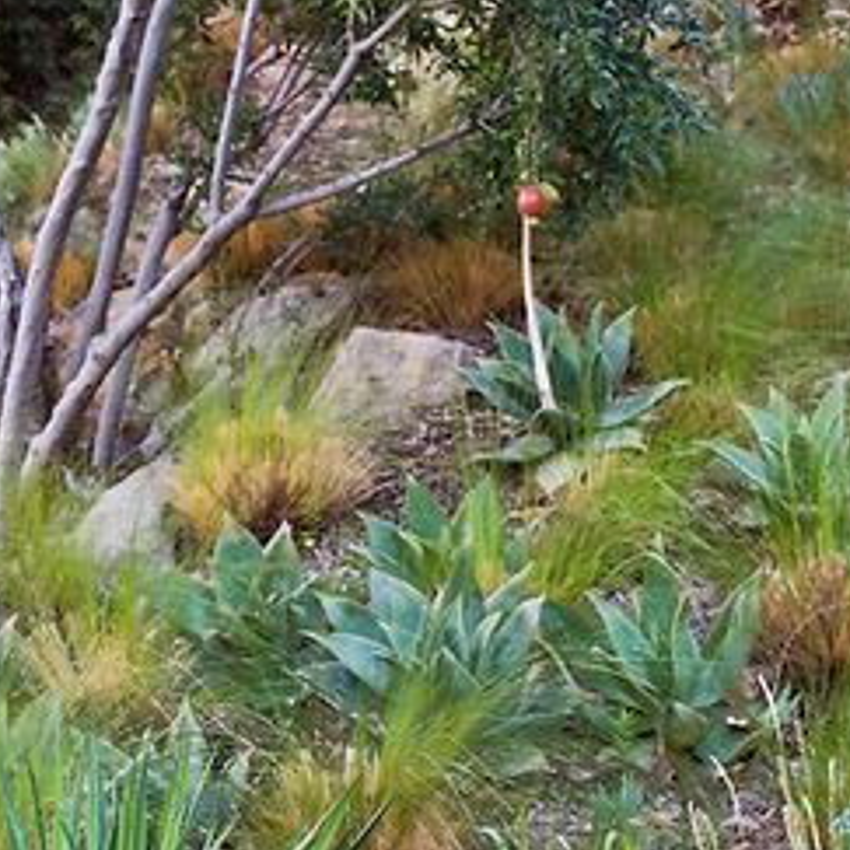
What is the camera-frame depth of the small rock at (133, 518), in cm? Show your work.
Opposite edges: (159, 457), (159, 560)
Physical size across the line of sight ≈ 22.6 cm
Apparent size = 560 − 457 = 103 px
Focal length ≈ 2340 px
Distance from the camera = focal length × physical size / apparent size = 2340 × 22.6 / 103 = 513.4 cm
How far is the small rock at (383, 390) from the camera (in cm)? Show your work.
Opposite edges: (315, 391), (466, 391)
Physical size across the line of sight ≈ 36.0 cm
Apparent size = 466 − 315 = 151 px
Distance from the camera = focal length × physical size / apparent size = 2340 × 36.0 / 151 = 557.9 cm
